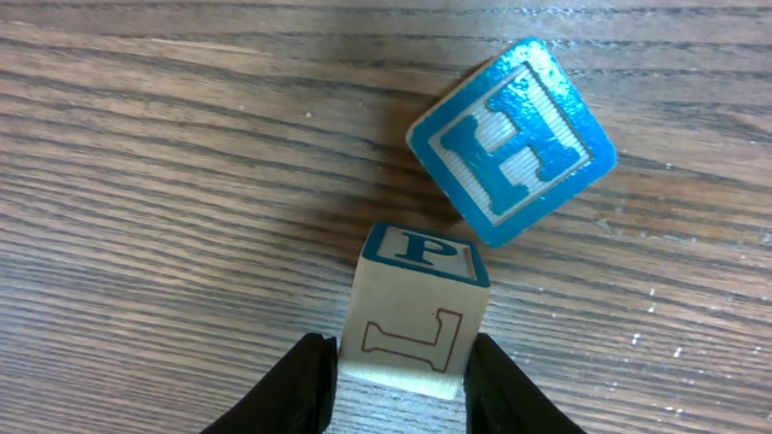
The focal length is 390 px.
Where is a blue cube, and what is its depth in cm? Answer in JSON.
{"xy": [510, 144], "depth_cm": 7.4}
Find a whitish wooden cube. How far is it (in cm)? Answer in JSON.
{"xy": [422, 285], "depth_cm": 8.4}
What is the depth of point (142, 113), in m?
0.111
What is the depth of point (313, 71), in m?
0.103
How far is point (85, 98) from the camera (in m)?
0.111
